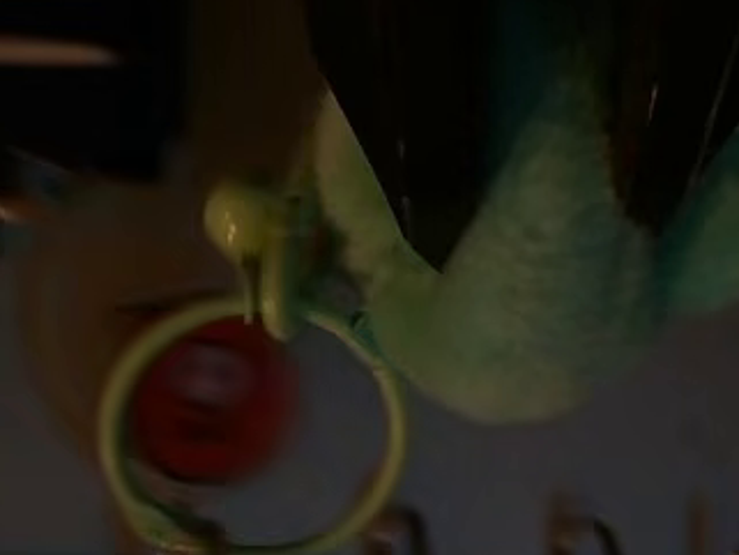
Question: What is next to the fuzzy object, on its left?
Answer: A yellowish-green ring with a rounded knob at its top is next to it.

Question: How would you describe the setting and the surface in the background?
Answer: A dimly lit, plain greyish surface

Question: Which one's nearer, the point at (339,411) or the point at (636,118)? Use a full sentence.
Answer: Between the point at (636,118) and the point at (339,411), the nearer to the camera turns out to be the point at (636,118).

Question: In this picture, how far from the camera is the plush seen at (551,268)? Use a full sentence.
Answer: The camera's distance to the plush seen at (551,268) comes out to 0.087m.

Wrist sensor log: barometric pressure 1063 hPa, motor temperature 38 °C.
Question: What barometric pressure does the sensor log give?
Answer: The barometric pressure is 1063 hPa.

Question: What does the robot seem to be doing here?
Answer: It seems to be picking up or holding a soft, fuzzy object with its gripper.

